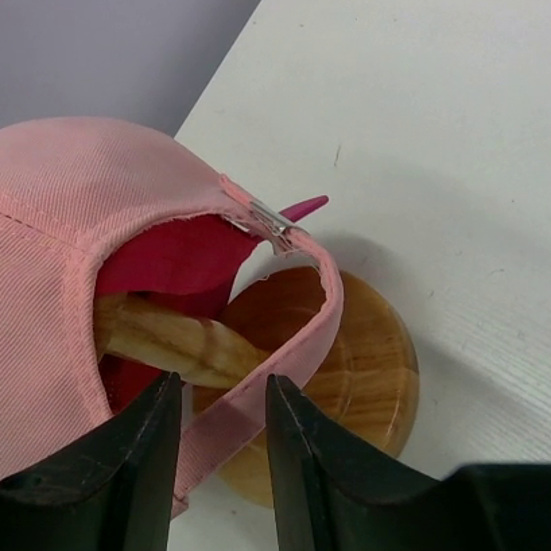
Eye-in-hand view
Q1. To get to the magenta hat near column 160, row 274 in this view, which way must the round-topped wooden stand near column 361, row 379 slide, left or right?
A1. left

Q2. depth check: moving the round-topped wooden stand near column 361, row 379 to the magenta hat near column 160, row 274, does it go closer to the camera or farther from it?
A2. closer

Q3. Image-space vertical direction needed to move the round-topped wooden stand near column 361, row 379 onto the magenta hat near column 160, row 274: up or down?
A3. up

